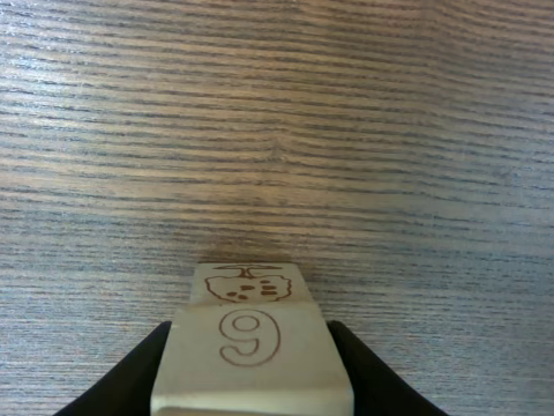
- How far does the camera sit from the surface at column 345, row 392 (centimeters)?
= 6.3
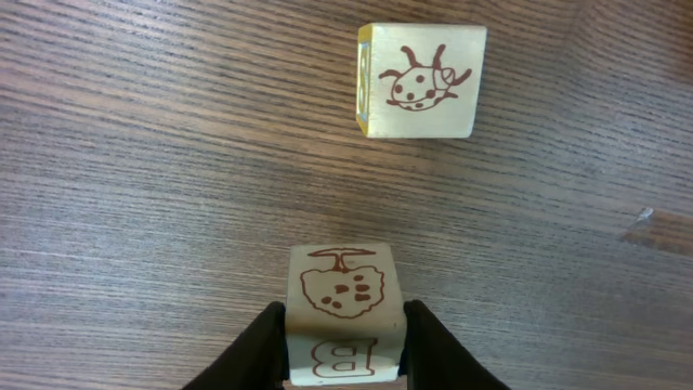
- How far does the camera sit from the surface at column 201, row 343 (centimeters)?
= 15.7
